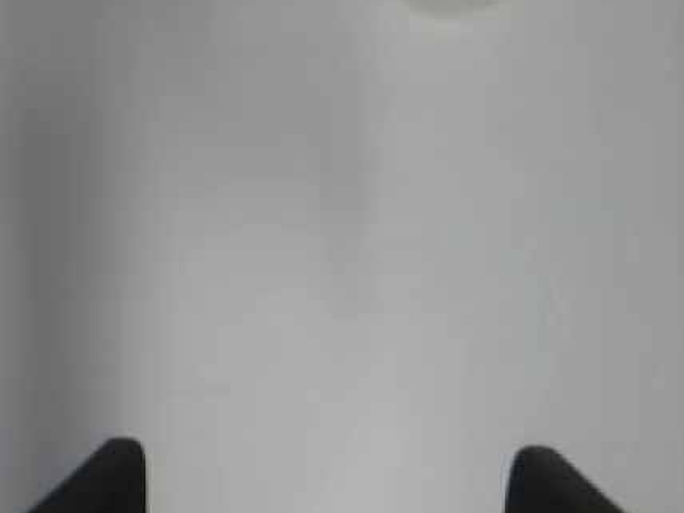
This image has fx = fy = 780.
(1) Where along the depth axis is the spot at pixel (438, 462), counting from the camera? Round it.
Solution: About 37 centimetres
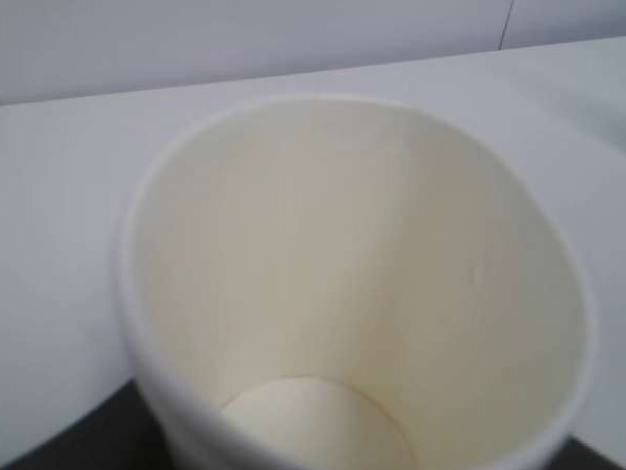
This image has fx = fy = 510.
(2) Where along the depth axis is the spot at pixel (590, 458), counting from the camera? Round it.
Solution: About 7 centimetres
